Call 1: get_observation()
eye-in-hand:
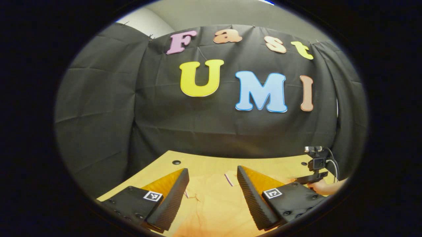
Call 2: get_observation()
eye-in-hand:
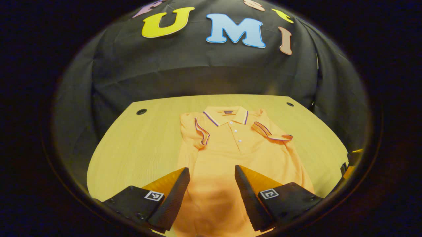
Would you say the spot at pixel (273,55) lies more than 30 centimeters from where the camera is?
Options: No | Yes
Yes
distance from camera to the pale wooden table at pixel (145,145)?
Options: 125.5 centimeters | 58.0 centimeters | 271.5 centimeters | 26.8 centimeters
26.8 centimeters
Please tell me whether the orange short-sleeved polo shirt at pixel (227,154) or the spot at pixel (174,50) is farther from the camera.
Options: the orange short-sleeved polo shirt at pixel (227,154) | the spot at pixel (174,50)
the spot at pixel (174,50)
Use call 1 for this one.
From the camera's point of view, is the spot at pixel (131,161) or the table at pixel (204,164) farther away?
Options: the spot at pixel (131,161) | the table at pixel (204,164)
the spot at pixel (131,161)
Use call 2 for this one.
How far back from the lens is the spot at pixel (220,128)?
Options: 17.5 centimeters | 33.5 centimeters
33.5 centimeters
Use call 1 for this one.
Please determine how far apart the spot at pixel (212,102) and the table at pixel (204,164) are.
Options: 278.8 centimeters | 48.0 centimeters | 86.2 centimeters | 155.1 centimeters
48.0 centimeters
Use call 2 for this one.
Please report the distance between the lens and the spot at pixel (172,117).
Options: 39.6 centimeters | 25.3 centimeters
39.6 centimeters
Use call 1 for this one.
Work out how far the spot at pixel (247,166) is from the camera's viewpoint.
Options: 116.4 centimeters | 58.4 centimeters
58.4 centimeters
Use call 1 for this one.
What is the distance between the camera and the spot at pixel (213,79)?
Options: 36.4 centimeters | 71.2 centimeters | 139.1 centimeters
71.2 centimeters
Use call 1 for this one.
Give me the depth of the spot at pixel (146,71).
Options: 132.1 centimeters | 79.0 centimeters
79.0 centimeters
